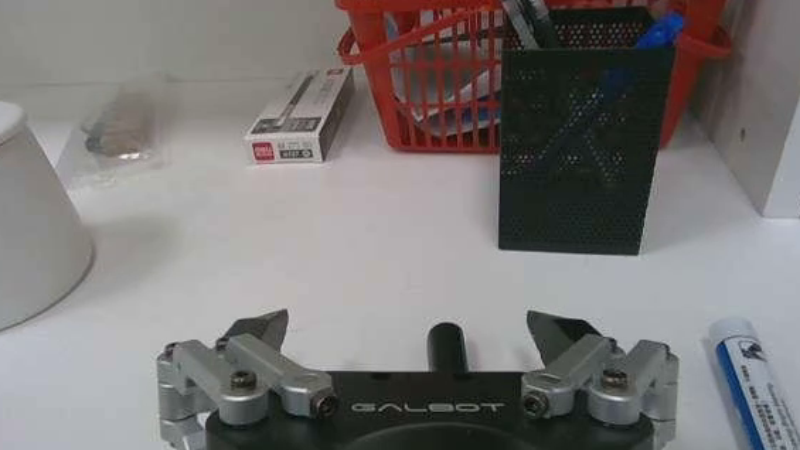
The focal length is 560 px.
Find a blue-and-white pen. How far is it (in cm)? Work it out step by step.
Location: (770, 419)
Endpoints: (747, 440), (794, 420)
Apparent span = √((794 − 747)² + (440 − 420)²) = 51 px
Actual span ≈ 1.7 cm
Distance from the camera = focal length × actual span / apparent span = 560 × 1.7 / 51 = 18.7 cm
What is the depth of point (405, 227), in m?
0.33
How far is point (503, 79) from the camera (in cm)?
25.7
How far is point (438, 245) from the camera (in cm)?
31.0
